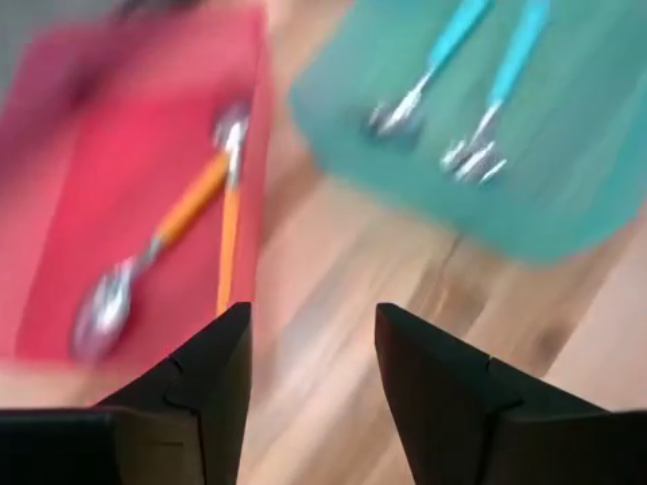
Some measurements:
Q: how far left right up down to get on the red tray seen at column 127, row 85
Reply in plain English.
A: Shift 138 millimeters left and 58 millimeters up.
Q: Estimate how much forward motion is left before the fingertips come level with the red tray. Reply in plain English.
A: Around 302 millimeters to go.
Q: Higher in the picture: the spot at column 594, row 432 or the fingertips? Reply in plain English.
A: The fingertips are higher in the picture.
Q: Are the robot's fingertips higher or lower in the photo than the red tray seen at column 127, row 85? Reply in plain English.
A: The robot's fingertips are lower in the photo.
